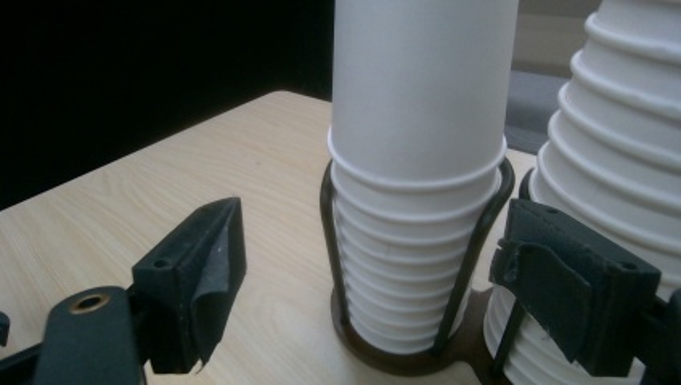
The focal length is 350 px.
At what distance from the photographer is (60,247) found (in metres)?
0.35

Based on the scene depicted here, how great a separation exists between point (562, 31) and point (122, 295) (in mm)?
1611

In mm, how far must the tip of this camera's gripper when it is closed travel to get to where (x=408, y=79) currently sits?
56

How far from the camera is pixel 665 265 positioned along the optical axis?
121mm

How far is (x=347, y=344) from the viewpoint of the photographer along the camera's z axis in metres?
0.24

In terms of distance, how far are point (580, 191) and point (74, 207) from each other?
0.49m

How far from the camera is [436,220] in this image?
15.8 centimetres

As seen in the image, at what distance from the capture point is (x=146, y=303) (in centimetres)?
6.5

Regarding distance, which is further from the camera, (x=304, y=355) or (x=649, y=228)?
(x=304, y=355)

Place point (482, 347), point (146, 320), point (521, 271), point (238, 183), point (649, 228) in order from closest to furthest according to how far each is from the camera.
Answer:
point (146, 320) → point (521, 271) → point (649, 228) → point (482, 347) → point (238, 183)

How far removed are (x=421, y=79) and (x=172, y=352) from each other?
0.383 feet

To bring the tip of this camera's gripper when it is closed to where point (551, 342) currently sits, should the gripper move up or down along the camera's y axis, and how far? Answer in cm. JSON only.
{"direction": "down", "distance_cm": 6.6}

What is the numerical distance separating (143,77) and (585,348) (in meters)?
0.65

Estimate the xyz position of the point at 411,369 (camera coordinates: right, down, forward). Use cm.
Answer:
(4.6, 11.4, 22.3)

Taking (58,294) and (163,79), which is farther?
(163,79)

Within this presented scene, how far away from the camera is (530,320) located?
0.566ft

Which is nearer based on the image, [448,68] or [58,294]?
[448,68]

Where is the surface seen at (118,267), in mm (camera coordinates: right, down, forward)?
(-210, 71, 328)

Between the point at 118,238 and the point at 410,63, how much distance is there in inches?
14.12

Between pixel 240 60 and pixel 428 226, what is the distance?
63.4 centimetres

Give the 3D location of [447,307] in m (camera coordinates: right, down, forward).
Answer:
(0.062, 0.066, 0.201)

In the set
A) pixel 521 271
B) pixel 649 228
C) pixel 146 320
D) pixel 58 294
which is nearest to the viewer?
pixel 146 320

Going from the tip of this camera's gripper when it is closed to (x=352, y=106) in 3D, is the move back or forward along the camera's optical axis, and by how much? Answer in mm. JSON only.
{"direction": "forward", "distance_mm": 39}

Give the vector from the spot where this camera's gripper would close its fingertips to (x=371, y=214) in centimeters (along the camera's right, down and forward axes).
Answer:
(0.6, 0.4, 5.1)

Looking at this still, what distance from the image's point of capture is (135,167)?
0.47 meters

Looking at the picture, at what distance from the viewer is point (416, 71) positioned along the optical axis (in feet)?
0.43

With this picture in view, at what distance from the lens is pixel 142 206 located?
1.319ft
